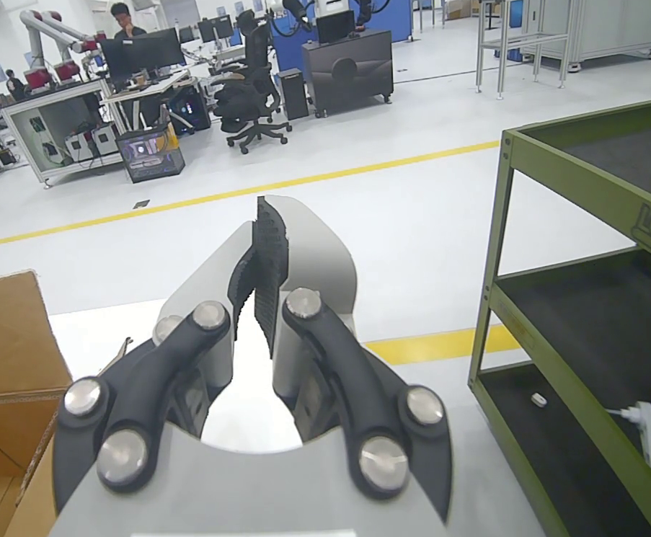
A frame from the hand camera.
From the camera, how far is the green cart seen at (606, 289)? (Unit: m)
0.776 metres

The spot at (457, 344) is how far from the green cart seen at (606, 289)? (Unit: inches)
20.0 inches

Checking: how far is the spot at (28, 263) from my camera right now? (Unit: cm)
195.5 centimetres

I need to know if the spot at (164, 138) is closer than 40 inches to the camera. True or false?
False

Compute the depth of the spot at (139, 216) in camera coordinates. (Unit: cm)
224.1 centimetres

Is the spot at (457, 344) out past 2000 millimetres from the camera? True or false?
False

